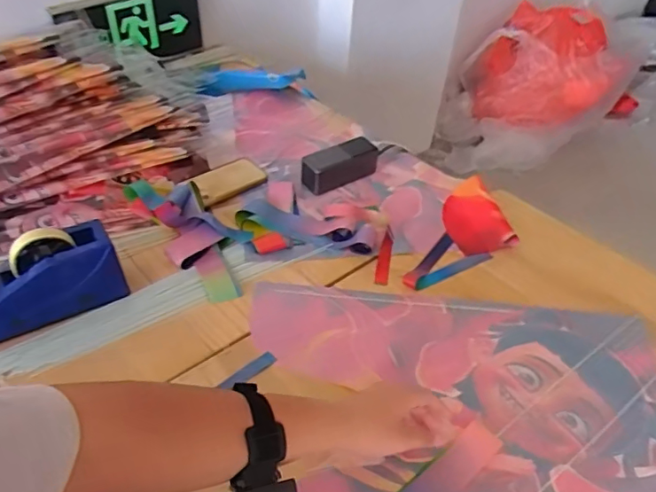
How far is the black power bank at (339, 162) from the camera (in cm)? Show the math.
Edges: (301, 181), (378, 150)
Actual span ≈ 14.8 cm
Apparent span = sqrt((378 - 301)^2 + (181 - 150)^2) = 83 px
Focal length ≈ 530 px
Depth = focal length * actual span / apparent span = 530 * 14.8 / 83 = 94.5 cm
